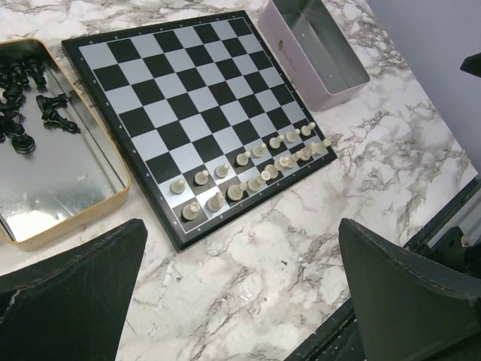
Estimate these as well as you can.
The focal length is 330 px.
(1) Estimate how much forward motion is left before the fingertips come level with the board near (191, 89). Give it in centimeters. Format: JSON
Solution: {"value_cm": 29}
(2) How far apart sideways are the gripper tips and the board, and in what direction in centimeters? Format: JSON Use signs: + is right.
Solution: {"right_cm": -8}
